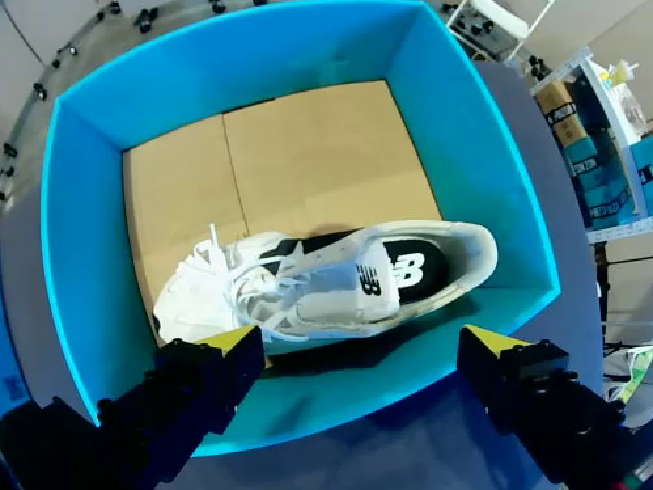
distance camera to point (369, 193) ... 0.294 meters
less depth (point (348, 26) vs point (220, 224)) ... Point (348, 26)
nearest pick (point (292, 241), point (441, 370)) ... Point (441, 370)
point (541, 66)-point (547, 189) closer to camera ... Point (547, 189)
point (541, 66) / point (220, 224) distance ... 2.447 meters
